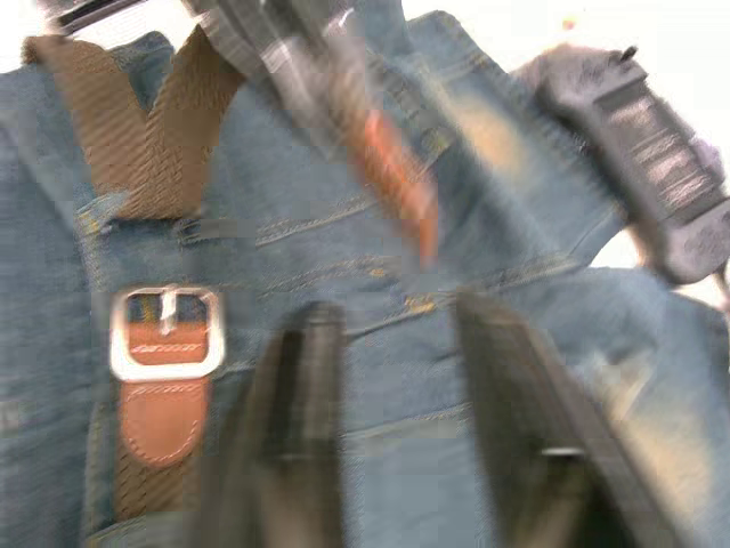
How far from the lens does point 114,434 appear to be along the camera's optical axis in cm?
19.8

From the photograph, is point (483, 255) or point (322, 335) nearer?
point (322, 335)

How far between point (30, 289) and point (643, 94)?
477mm

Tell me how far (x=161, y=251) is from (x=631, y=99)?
39.8 centimetres

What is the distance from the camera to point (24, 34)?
0.981ft

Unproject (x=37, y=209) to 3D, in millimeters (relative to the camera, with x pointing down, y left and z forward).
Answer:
(-33, 175, 237)

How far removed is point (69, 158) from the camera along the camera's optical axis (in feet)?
0.817

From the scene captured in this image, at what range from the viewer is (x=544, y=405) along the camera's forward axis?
0.207ft

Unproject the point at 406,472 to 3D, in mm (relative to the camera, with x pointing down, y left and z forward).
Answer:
(103, -21, 228)

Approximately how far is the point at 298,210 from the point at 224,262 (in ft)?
0.191

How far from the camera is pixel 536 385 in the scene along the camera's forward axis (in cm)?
6.6

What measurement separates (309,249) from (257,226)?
3.3 cm

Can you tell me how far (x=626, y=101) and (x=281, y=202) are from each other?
1.045 feet

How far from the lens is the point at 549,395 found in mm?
65

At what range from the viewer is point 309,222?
274 mm

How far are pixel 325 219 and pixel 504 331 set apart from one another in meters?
0.212

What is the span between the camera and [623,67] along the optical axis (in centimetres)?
39.2

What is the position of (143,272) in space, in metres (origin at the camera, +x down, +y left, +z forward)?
(0.001, 0.112, 0.225)

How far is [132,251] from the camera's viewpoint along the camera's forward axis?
229mm
